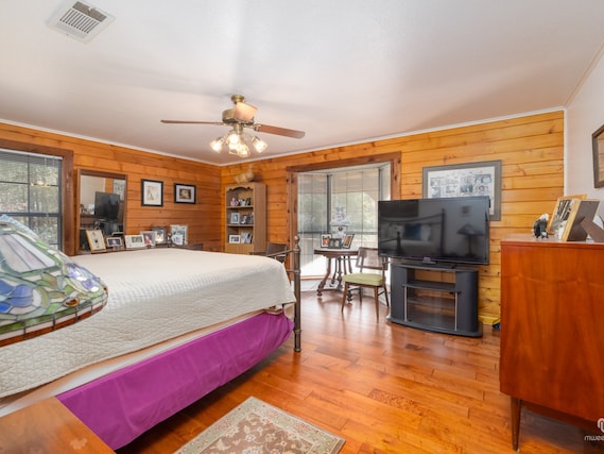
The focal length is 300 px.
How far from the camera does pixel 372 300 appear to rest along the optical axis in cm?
449

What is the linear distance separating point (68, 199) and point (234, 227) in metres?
2.46

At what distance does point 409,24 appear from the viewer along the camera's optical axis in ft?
5.54

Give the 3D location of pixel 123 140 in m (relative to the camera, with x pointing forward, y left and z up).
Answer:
(4.04, 2.41, 1.16)

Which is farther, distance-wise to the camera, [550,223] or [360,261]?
[360,261]

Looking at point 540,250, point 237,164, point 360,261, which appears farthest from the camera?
point 237,164

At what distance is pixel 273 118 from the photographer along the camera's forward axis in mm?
3169

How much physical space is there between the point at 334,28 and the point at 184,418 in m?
2.49

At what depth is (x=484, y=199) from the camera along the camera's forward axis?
9.67ft

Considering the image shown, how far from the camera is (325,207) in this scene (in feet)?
19.8

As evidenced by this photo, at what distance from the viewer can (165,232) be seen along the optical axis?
4.65m

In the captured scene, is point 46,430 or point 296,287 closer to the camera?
point 46,430

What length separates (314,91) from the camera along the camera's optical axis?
255 centimetres

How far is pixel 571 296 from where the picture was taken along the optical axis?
1379 millimetres

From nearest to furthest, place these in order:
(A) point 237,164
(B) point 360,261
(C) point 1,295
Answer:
1. (C) point 1,295
2. (B) point 360,261
3. (A) point 237,164

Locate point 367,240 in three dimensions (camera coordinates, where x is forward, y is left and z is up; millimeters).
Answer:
(5607, -1235, -259)

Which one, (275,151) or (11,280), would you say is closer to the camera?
(11,280)

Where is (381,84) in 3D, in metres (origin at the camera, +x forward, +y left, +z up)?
(2.41, -0.64, 1.15)

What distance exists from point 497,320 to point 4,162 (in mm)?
5583

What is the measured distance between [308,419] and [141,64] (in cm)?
259

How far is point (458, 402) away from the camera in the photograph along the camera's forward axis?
1975 millimetres

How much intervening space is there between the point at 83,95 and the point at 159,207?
2.26 m

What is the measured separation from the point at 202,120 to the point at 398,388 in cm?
307
